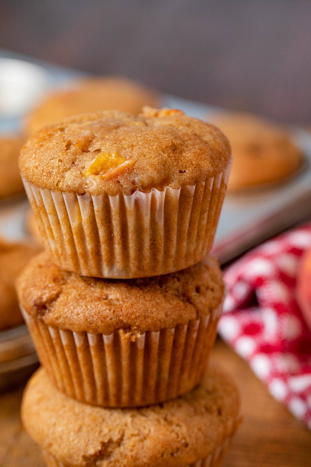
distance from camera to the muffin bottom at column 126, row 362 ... 0.278 m
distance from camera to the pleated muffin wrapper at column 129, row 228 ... 0.257 m
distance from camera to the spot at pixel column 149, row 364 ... 0.281 m
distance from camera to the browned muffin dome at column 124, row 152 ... 0.253 m
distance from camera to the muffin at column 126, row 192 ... 0.248 m
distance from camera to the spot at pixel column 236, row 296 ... 0.405 m
